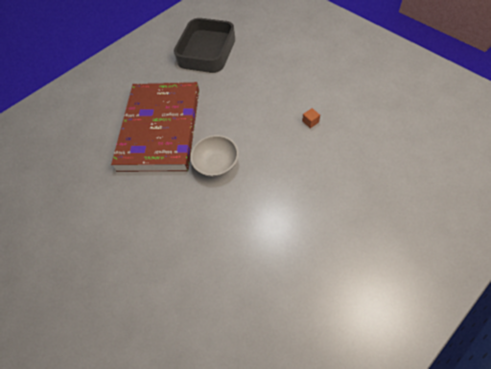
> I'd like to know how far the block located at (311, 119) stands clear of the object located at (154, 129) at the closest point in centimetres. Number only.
21.7
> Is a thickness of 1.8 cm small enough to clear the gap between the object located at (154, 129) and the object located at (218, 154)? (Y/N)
N
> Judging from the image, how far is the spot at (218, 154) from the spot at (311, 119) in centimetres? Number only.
18.9
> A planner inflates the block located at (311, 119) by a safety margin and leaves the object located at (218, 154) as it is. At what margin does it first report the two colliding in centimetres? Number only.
14.5
